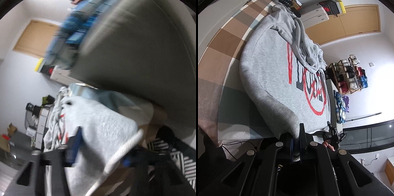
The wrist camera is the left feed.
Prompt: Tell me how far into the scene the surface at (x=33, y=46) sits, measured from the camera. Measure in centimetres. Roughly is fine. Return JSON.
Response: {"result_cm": 144}

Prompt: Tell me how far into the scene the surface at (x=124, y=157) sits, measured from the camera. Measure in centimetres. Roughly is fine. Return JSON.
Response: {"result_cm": 7}

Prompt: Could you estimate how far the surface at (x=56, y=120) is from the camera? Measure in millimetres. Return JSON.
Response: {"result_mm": 394}

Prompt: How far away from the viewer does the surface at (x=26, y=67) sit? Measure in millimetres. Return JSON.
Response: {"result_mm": 1485}

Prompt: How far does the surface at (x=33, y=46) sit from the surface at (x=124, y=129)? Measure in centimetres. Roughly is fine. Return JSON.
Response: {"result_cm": 230}

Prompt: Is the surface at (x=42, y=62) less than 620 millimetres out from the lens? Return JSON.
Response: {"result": false}

